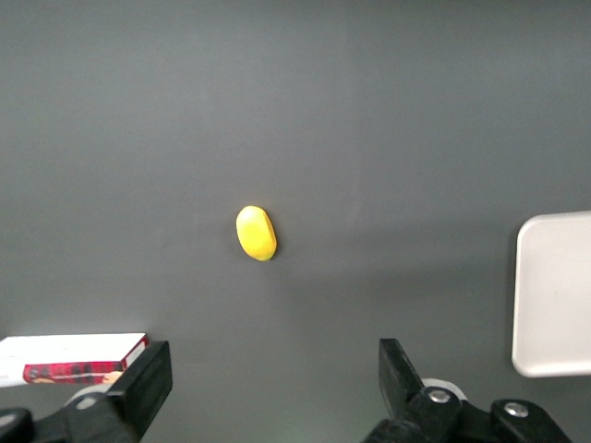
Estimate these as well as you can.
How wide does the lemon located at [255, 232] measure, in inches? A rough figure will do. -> roughly 2 in
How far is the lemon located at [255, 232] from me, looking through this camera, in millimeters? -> roughly 513 mm
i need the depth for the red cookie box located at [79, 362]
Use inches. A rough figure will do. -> roughly 21 in
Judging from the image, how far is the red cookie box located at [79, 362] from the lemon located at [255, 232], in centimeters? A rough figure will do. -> roughly 32 cm
